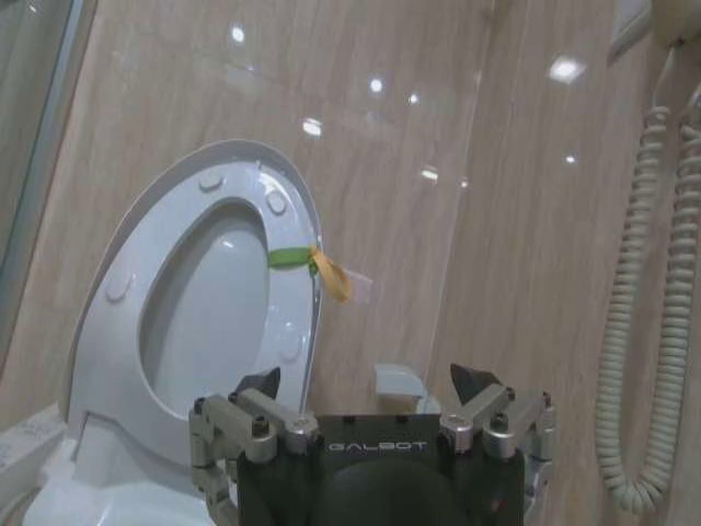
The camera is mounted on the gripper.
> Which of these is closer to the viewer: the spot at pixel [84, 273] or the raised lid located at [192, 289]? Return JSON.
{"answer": "raised lid located at [192, 289]"}
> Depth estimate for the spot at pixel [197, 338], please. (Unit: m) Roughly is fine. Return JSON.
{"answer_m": 0.65}
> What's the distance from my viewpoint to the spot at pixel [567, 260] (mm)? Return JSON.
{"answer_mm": 472}
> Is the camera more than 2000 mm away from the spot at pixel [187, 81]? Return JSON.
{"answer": false}
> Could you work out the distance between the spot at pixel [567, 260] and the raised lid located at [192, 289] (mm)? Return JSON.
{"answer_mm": 618}
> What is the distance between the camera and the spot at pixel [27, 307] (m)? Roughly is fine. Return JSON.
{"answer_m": 0.92}
